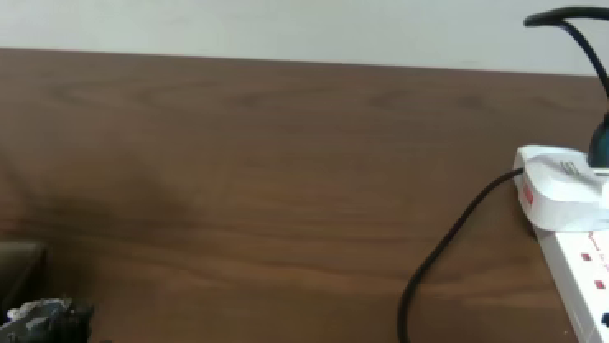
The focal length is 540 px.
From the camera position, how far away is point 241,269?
339 mm

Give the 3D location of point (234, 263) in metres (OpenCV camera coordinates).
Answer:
(-0.043, 0.057, 0.344)

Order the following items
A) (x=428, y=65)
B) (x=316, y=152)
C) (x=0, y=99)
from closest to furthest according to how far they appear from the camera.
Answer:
(x=316, y=152)
(x=0, y=99)
(x=428, y=65)

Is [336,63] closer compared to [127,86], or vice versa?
[127,86]

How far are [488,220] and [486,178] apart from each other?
0.052 m

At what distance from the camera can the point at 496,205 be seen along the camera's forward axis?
386 millimetres

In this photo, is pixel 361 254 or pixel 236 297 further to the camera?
pixel 361 254

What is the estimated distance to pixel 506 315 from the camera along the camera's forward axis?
0.303 metres

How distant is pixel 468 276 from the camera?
1.082ft

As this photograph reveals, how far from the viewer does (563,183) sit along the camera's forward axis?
0.330 m

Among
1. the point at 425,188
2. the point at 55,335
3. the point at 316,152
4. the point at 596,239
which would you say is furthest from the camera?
the point at 316,152

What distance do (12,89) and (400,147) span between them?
0.391m

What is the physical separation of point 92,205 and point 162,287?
0.104m

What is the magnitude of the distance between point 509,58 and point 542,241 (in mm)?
292

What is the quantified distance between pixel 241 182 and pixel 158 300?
0.399ft

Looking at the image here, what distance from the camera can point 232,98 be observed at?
53.2 cm

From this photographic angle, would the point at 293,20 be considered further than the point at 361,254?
Yes

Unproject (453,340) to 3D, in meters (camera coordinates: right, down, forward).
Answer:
(0.081, 0.092, 0.291)

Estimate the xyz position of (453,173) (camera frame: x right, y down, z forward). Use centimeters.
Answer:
(11.9, 0.2, 41.9)

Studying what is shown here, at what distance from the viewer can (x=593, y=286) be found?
0.951ft

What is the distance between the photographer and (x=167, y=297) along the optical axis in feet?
1.055

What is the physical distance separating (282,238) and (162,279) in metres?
0.080

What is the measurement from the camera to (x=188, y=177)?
0.423 meters
